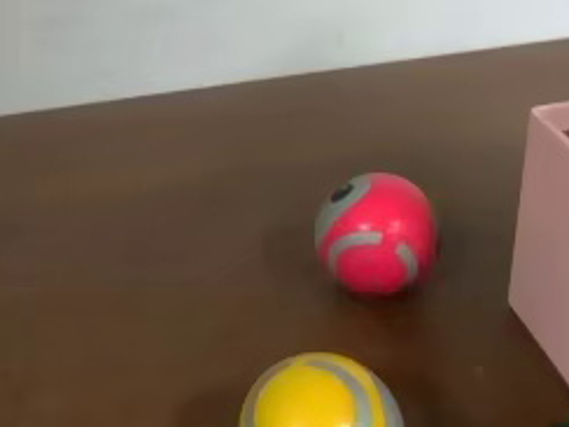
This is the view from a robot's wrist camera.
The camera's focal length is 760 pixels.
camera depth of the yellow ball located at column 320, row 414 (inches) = 9.8
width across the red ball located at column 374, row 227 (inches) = 2.2
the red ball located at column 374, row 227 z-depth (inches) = 13.7
